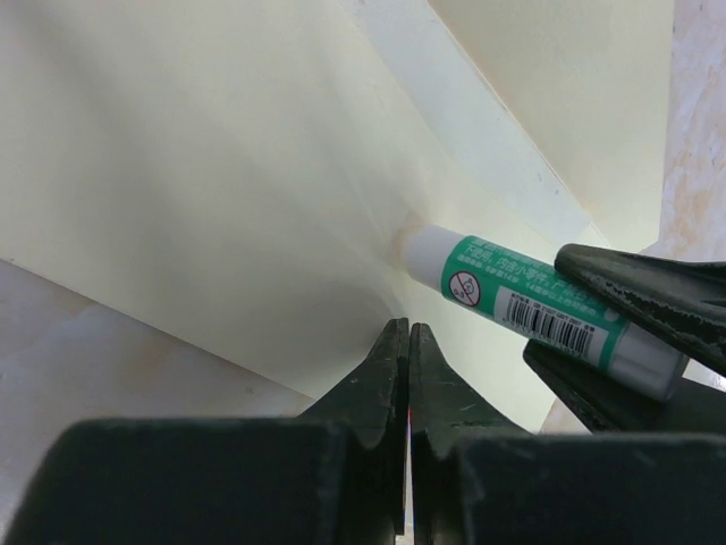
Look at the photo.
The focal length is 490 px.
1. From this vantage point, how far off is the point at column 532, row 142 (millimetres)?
Around 169 mm.
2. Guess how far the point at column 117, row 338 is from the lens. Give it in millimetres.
Around 113 mm.
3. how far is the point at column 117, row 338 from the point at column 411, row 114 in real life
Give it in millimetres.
Around 95 mm.
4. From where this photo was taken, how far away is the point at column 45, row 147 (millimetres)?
Around 100 mm.
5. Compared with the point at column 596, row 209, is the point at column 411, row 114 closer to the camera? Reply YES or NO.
YES.
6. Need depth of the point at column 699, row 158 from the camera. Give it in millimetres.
Around 234 mm.
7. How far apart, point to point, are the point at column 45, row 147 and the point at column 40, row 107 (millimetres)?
Around 7 mm.
